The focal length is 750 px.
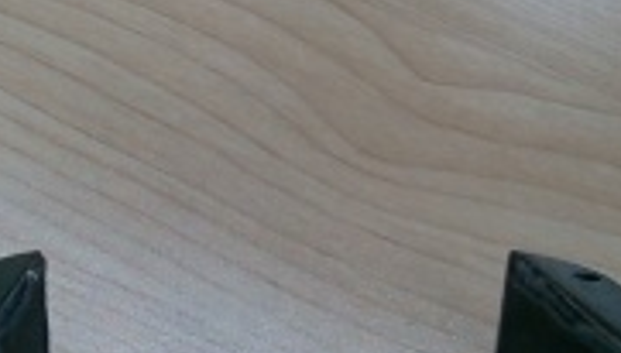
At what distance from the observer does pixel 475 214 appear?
14.9 centimetres

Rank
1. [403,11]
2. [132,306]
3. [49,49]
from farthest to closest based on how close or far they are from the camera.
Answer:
1. [403,11]
2. [49,49]
3. [132,306]

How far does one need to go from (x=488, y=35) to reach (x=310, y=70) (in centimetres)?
4.2

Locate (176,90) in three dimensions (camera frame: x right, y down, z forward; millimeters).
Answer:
(-28, -18, 155)

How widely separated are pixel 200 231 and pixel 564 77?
88 mm

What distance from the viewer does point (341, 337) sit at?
129 millimetres

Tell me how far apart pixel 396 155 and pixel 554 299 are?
71 mm

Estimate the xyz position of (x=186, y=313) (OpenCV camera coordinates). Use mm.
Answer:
(-22, 24, 127)

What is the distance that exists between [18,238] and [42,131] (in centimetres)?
2.4

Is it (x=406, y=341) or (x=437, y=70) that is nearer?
(x=406, y=341)

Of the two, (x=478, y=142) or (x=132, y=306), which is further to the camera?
(x=478, y=142)

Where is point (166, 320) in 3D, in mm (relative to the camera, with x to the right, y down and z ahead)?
(-25, 25, 126)

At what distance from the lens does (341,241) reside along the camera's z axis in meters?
0.14

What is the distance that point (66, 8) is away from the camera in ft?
0.54

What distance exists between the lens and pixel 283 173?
147 mm

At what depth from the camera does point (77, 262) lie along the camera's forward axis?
0.13 m

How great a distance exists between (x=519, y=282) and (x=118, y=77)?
0.320 ft

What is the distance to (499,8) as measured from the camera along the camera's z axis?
0.18 meters

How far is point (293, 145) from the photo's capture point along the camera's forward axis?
0.497 feet

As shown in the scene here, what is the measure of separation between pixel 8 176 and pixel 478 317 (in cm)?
9.1

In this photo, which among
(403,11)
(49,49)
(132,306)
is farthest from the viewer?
(403,11)

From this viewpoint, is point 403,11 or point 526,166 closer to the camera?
point 526,166

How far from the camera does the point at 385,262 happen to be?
0.457ft
